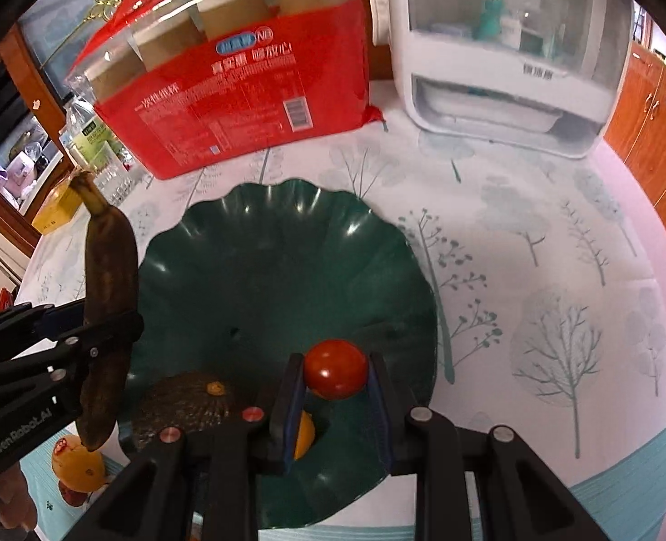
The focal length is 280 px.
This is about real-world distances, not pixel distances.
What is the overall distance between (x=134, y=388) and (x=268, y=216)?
0.170 metres

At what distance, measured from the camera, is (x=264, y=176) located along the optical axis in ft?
0.865

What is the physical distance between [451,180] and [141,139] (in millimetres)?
324

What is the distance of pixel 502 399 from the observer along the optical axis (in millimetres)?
133

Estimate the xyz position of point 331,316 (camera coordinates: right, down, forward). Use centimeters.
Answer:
(-0.1, 2.9, 17.0)

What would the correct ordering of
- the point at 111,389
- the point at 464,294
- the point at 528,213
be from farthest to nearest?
the point at 528,213, the point at 464,294, the point at 111,389

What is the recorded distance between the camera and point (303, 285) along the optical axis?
0.184 metres

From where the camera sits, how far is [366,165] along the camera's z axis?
247 millimetres

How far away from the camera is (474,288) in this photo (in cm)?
17.1

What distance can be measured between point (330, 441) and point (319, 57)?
0.944 feet

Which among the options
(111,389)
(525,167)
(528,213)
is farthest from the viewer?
(525,167)

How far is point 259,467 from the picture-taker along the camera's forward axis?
6.2 cm

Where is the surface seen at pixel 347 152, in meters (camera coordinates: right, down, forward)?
(0.015, -0.119, 0.262)

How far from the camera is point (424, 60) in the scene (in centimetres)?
18.1

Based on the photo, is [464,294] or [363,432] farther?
[464,294]

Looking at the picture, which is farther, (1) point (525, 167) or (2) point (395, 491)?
(1) point (525, 167)

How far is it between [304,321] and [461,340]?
10.0 cm

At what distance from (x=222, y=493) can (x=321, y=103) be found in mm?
294

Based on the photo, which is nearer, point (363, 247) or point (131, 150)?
point (363, 247)

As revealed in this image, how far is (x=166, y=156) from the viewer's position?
26.4cm

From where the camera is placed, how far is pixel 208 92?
0.670 feet

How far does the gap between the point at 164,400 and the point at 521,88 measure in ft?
1.133

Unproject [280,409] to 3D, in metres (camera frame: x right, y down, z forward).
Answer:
(-0.017, 0.044, 0.080)
